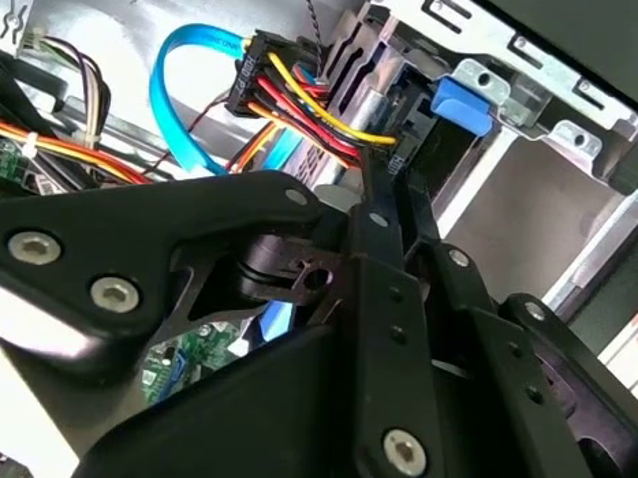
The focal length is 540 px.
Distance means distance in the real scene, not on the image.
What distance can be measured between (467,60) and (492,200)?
5.27 inches

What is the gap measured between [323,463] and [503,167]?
0.733 ft

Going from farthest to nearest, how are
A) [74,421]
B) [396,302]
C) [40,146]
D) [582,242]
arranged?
[40,146] → [582,242] → [396,302] → [74,421]

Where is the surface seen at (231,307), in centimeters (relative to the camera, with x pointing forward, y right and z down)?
(11.4, -1.8, 1.4)

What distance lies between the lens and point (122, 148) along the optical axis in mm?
306

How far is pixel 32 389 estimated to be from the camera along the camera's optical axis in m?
0.068

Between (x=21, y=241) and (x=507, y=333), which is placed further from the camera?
(x=507, y=333)

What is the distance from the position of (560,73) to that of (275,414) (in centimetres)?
11.1

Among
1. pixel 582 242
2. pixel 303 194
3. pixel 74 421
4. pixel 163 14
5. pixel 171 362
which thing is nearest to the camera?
pixel 74 421

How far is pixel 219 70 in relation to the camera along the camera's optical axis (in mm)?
289

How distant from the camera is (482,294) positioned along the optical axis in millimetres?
112

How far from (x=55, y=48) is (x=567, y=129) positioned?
215mm

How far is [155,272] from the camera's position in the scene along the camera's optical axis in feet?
0.258

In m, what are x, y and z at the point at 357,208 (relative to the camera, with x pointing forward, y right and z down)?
(0.121, 0.009, -0.007)

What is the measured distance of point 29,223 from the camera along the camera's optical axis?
0.249 ft

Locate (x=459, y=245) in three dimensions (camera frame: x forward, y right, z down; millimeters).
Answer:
(279, 74, 3)

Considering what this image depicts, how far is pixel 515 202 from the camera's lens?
9.45 inches

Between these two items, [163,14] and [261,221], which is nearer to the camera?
[261,221]

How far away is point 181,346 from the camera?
1.148ft

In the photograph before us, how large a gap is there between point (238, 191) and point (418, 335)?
1.74 inches

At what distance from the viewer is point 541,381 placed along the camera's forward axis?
0.086 m

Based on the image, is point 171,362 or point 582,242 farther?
point 171,362

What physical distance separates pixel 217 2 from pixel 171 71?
44mm
